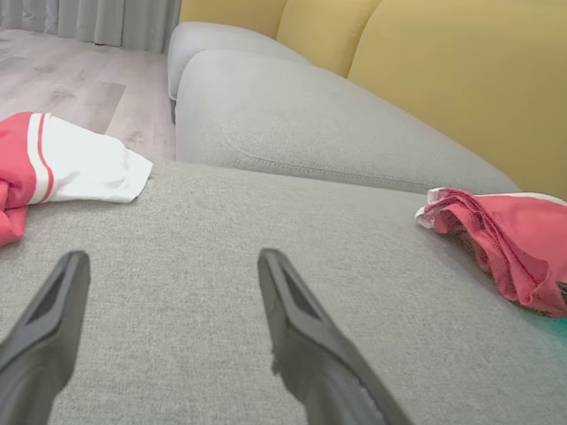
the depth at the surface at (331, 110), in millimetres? 916 millimeters
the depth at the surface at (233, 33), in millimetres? 2134 millimeters
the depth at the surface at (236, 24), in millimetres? 2744 millimeters
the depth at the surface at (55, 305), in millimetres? 76 millimeters
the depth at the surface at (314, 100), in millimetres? 966 millimeters
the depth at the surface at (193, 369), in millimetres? 208 millimeters
